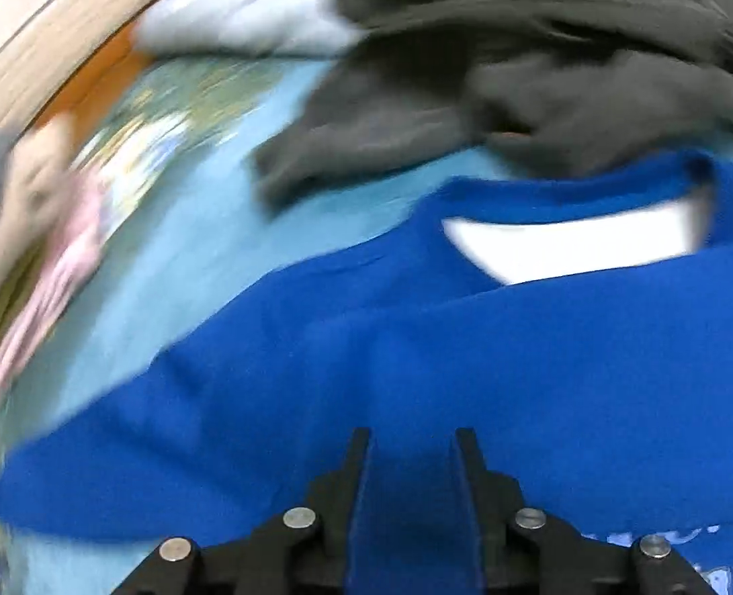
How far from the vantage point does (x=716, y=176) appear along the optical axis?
0.146m

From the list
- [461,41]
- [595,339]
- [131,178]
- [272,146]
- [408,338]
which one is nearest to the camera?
[595,339]

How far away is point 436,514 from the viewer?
0.475 feet

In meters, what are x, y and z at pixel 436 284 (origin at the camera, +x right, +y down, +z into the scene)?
(0.035, -0.007, 0.204)

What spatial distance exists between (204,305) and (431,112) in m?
0.196

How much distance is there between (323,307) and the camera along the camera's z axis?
8.60 inches

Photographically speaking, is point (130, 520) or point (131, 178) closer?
point (130, 520)

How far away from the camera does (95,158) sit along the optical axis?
1.876ft

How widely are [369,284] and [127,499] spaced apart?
21.4 cm

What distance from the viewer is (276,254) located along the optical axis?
0.260 meters

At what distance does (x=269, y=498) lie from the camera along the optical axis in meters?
0.183

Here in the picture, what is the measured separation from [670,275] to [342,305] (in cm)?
15.9

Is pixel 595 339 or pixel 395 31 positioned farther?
pixel 395 31

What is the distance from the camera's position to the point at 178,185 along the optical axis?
370 millimetres

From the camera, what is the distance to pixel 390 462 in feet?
0.524

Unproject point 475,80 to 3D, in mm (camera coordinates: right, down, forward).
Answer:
(65, -138, 229)

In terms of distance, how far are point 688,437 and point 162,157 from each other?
530mm

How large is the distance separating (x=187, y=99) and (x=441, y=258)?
48.2cm

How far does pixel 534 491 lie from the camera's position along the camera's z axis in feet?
0.423

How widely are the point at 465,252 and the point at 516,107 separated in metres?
0.090

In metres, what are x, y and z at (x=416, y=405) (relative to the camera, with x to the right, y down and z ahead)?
(0.020, 0.044, 0.164)

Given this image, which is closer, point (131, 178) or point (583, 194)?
point (583, 194)

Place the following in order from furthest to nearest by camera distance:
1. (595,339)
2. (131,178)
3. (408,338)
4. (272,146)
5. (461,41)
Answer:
(131,178), (272,146), (461,41), (408,338), (595,339)
